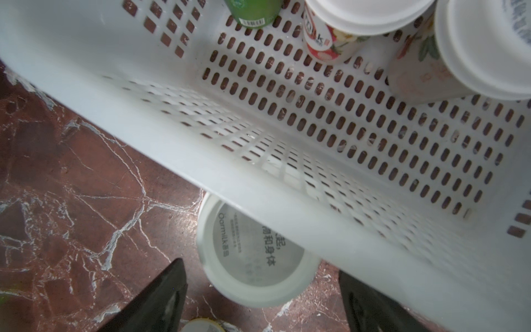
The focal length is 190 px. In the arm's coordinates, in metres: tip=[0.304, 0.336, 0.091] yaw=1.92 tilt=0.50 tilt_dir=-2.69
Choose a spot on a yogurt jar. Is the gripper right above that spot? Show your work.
Yogurt jar: at (247, 249)
Going straight down, the gripper lands at: (263, 259)
Gap right in the image ≈ -0.009 m
Gap up in the image ≈ 0.004 m
Image right, in the arm's axes = (cos(yaw), sin(yaw)) = (cos(1.92), sin(1.92)) = (-0.342, 0.940)
Image up, in the arm's axes = (-sin(yaw), cos(yaw)) = (-0.940, -0.342)
Move = gap right * image right + gap up * image up = -0.009 * (-0.342, 0.940) + 0.004 * (-0.940, -0.342) = (-0.001, -0.010) m
Target = tip + move = (0.304, 0.336) + (-0.001, -0.010) = (0.303, 0.326) m
Distance to move = sqrt((-0.001)^2 + (-0.010)^2) = 0.010 m
Lined up (within 0.02 m)? 0.010 < 0.02, so yes
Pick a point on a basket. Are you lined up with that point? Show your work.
Basket: at (259, 184)
Going straight down, the gripper lands at: (263, 259)
Gap right in the image ≈ 0.001 m
Gap up in the image ≈ 0.042 m
Image right, in the arm's axes = (cos(yaw), sin(yaw)) = (cos(1.92), sin(1.92)) = (-0.342, 0.940)
Image up, in the arm's axes = (-sin(yaw), cos(yaw)) = (-0.940, -0.342)
Move = gap right * image right + gap up * image up = 0.001 * (-0.342, 0.940) + 0.042 * (-0.940, -0.342) = (-0.040, -0.013) m
Target = tip + move = (0.304, 0.336) + (-0.040, -0.013) = (0.264, 0.323) m
Distance to move = sqrt((-0.040)^2 + (-0.013)^2) = 0.042 m
Lined up (within 0.02 m)? 0.042 >= 0.02, so no
